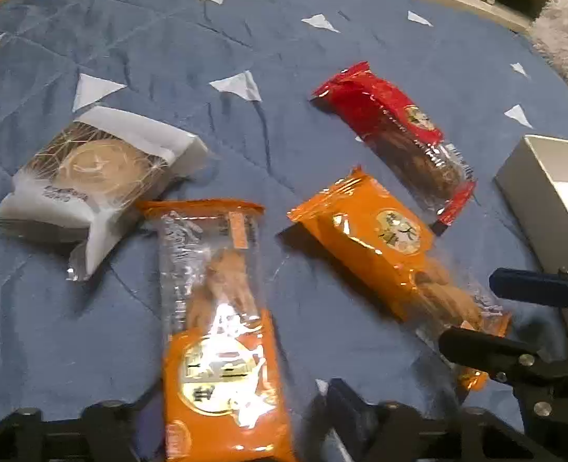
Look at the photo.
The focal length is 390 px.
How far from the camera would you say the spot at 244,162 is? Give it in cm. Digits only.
22.7
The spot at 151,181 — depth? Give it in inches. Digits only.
6.6
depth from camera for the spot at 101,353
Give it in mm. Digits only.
149
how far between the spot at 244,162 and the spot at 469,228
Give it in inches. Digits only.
6.2
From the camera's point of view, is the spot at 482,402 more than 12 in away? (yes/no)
No.
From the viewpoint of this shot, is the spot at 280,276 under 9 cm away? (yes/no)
No.
